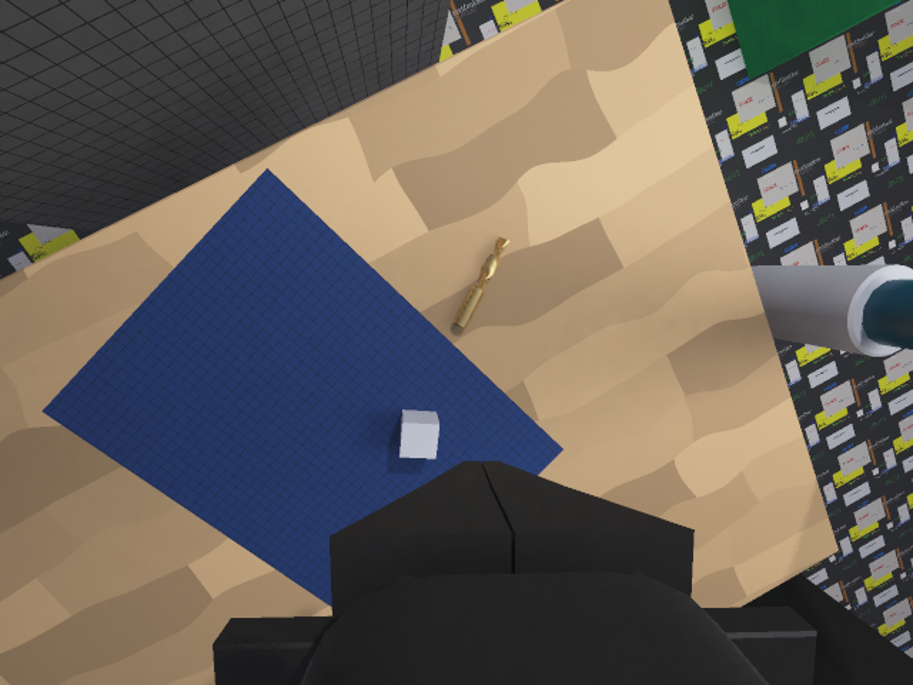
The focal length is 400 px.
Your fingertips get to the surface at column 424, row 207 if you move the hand 0.03 m to the left, 0.14 m up and 0.21 m forward.
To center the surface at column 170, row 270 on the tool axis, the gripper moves 0.23 m to the left and 0.09 m up.
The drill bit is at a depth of 0.34 m.
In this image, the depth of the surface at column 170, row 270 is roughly 0.31 m.
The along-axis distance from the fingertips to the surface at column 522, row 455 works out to 0.24 m.
